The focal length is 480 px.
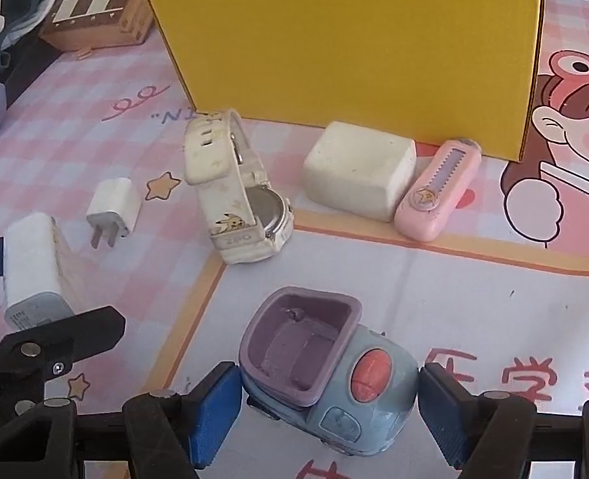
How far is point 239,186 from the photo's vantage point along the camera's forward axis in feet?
0.650

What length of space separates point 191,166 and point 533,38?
17.0 cm

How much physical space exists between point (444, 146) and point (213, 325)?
0.161m

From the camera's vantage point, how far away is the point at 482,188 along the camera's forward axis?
0.848 feet

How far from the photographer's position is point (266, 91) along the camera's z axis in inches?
12.11

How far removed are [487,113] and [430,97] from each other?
3.4 cm

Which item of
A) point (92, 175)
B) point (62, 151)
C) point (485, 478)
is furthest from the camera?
point (62, 151)

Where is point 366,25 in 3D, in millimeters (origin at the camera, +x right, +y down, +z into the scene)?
(36, -112, 234)

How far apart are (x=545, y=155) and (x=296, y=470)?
227 mm

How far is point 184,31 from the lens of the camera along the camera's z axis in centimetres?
29.1

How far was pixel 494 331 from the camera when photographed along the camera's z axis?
20.6 cm

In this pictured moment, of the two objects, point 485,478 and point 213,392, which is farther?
point 213,392

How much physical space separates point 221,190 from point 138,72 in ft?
0.948

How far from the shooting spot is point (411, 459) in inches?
7.12

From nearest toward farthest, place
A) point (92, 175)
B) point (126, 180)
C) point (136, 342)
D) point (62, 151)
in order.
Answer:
point (136, 342)
point (126, 180)
point (92, 175)
point (62, 151)

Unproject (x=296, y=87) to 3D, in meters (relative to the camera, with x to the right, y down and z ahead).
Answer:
(0.001, -0.095, 0.294)

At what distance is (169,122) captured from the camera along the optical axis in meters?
0.361

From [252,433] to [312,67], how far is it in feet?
0.665

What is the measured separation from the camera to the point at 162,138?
35.0cm

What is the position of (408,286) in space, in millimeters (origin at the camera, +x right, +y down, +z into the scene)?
(55, 23, 232)

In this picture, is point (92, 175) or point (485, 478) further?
point (92, 175)

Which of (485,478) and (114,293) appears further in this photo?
(114,293)

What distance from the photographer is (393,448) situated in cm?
18.5
